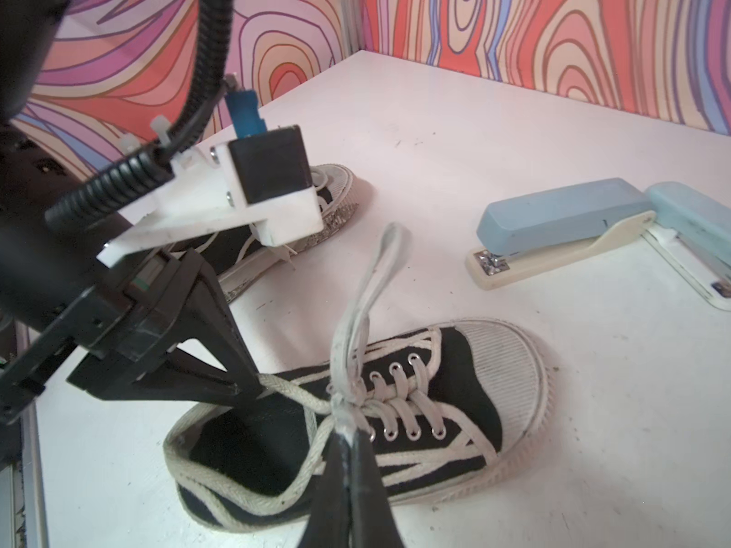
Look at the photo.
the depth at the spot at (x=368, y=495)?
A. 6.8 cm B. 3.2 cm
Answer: A
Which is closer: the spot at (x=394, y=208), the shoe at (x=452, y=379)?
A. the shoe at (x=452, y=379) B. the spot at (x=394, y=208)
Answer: A
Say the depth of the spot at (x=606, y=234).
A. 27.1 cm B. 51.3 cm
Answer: A
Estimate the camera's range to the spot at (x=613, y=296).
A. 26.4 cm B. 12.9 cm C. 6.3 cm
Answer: A
